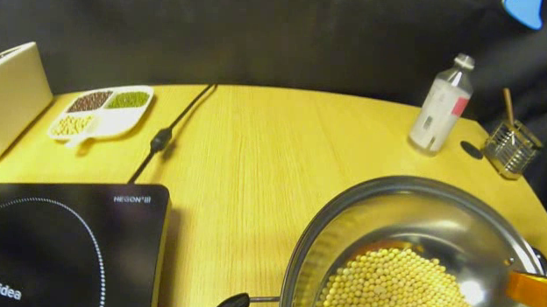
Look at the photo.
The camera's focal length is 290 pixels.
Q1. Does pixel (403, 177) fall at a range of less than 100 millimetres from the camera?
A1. no

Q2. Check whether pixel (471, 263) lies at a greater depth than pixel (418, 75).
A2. no

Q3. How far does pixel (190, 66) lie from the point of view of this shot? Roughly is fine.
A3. around 464 millimetres

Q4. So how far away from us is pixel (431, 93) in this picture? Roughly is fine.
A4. around 354 millimetres

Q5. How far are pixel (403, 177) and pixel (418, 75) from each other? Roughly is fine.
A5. around 361 millimetres

